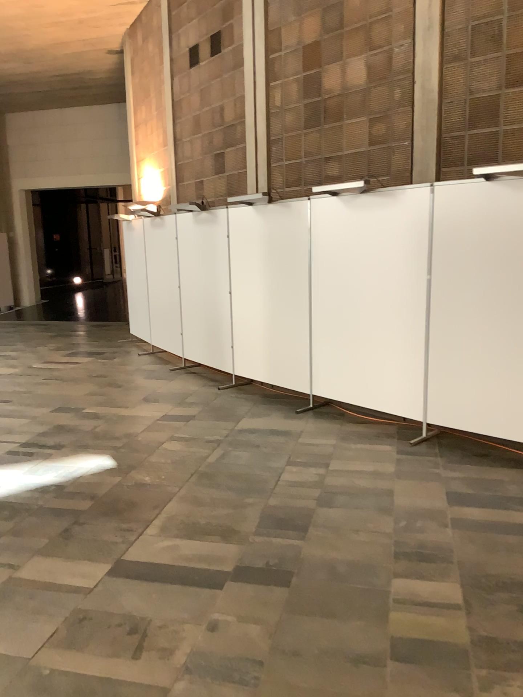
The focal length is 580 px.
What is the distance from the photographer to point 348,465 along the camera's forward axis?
4.07 metres

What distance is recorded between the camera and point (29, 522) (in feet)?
11.1

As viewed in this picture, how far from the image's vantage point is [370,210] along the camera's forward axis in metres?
4.68

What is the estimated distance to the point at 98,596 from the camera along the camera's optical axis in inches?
104

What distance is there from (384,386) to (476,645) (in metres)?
2.70

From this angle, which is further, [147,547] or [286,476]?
[286,476]

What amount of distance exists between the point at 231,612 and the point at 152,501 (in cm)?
123

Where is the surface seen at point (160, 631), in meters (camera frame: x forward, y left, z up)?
(2.39, 0.41, -1.20)

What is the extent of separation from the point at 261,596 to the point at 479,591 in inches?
38.6

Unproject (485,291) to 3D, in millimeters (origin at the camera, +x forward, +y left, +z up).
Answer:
(4078, -1579, 348)

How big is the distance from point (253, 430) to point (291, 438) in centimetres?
38

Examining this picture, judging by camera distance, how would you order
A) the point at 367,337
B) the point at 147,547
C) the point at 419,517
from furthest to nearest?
1. the point at 367,337
2. the point at 419,517
3. the point at 147,547

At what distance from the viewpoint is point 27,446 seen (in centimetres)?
453

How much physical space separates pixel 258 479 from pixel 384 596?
1432mm

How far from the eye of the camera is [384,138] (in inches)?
190

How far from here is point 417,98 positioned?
4523 millimetres

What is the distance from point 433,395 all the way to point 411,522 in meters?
1.49

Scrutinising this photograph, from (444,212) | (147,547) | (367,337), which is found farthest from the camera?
(367,337)

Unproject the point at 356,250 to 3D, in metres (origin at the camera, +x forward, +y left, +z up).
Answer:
(4.82, -0.80, 0.75)

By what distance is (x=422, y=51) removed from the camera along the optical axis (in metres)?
4.47

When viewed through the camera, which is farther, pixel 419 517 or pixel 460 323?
pixel 460 323

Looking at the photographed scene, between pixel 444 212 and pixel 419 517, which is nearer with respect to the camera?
pixel 419 517

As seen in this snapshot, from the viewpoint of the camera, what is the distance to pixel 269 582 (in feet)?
8.93
